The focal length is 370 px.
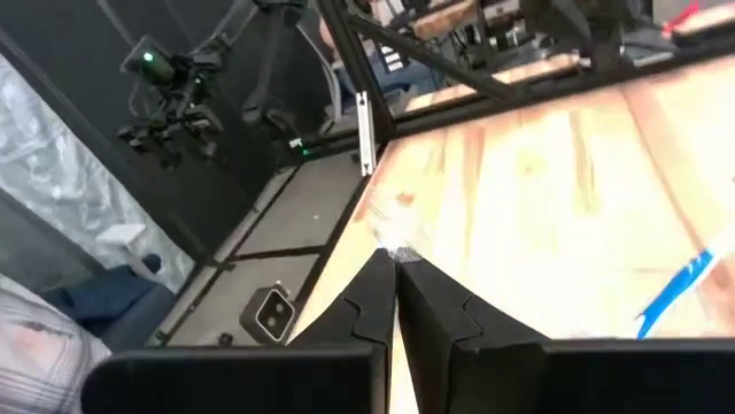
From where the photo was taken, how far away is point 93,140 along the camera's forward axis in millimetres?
1938

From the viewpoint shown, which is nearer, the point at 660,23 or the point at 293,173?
the point at 660,23

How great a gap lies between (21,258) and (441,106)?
5.353ft

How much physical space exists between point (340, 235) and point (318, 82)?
307.2 centimetres

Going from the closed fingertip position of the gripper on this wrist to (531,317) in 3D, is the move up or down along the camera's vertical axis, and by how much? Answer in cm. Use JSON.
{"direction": "down", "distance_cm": 7.5}

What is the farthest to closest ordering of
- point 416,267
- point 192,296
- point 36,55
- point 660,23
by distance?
1. point 192,296
2. point 36,55
3. point 660,23
4. point 416,267

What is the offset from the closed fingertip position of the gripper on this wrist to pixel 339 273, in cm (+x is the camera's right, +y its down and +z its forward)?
(-4.2, 6.6, 35.4)

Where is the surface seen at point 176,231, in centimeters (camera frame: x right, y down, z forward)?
(-115.0, 16.6, 227.1)

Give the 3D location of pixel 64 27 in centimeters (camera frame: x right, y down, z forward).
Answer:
(-153.3, -90.4, 189.2)

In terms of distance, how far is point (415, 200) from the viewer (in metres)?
0.519

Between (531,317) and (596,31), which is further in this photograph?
(596,31)

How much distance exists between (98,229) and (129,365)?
2301 mm

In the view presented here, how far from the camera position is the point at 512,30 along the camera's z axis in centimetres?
38.7

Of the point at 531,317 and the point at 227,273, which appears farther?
the point at 227,273

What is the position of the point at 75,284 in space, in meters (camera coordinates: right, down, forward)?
(-1.162, 0.321, 1.485)

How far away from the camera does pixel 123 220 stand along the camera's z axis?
79.61 inches

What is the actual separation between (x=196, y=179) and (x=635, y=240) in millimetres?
2548

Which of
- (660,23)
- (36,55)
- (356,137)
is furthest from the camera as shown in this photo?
(36,55)

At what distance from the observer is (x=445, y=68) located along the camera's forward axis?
0.606m

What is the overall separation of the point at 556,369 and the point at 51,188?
2.296 m

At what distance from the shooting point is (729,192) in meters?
0.322

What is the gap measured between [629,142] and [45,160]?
2.269 meters

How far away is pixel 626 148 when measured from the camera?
16.53 inches

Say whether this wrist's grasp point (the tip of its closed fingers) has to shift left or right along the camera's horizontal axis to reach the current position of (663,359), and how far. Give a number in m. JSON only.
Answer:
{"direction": "right", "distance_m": 0.018}

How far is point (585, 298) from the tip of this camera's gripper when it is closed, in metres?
0.263

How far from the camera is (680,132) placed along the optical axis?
405 millimetres

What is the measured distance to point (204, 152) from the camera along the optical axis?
25.17 inches
